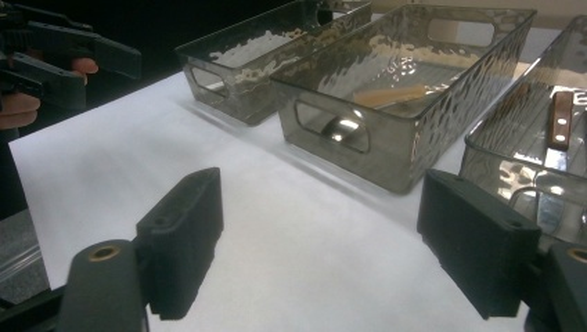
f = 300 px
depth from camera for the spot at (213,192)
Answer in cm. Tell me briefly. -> 8.7 cm or so.
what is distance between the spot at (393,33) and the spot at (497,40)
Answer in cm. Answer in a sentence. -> I'd say 12.6 cm.
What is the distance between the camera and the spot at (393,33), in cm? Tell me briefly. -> About 41.9 cm from the camera.
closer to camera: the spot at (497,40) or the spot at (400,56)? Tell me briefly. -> The spot at (497,40).
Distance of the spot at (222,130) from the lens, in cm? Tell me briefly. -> 37.7 cm.
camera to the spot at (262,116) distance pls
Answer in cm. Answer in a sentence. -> The depth is 37.6 cm.
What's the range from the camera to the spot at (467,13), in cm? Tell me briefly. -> Roughly 36.6 cm from the viewpoint.
